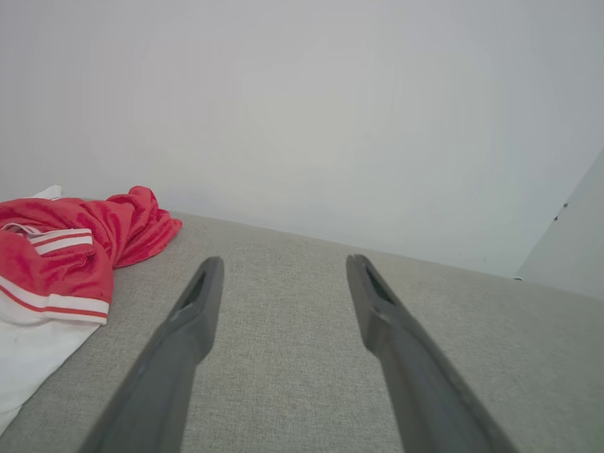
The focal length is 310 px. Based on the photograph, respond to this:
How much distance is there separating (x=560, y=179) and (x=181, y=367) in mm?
854

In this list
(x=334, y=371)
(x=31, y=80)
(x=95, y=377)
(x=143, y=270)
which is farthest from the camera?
(x=31, y=80)

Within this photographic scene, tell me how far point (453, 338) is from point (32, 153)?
2.457 ft

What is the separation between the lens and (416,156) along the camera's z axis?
0.619 m

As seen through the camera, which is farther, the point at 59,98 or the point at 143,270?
the point at 59,98

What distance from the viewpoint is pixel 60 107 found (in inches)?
20.05

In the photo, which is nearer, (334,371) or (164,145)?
(334,371)

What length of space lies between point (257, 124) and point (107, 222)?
13.04 inches

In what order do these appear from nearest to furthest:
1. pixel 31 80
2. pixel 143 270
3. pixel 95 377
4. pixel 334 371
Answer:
pixel 95 377
pixel 334 371
pixel 143 270
pixel 31 80

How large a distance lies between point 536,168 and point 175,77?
0.734 metres

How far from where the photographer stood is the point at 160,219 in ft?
1.235

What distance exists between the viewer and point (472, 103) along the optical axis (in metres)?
0.580

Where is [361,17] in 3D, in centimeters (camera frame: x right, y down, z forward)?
(9.7, -33.9, 49.3)

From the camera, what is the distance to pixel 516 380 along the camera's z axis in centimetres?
29.9

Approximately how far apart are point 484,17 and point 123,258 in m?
0.663

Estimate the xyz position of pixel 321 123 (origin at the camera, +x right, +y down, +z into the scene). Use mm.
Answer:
(35, -189, 568)

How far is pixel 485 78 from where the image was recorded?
563mm

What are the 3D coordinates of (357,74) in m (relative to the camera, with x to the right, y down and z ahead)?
(0.096, -0.264, 0.534)

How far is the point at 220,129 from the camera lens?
0.554 m

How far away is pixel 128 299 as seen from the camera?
28.3 centimetres

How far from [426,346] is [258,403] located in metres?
0.200

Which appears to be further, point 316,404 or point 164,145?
point 164,145

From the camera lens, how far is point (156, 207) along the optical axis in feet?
1.288
